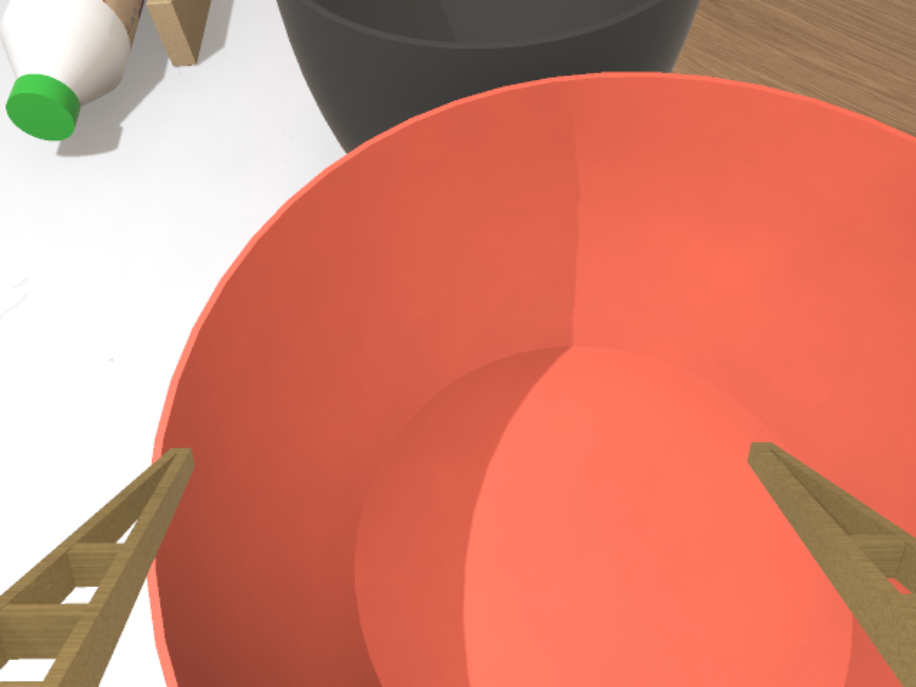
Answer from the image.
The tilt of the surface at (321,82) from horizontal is 85°.
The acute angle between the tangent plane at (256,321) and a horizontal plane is 86°.
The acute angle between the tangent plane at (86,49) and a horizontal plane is 66°.
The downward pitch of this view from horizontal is 60°.
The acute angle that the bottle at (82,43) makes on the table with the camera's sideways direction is 88°.
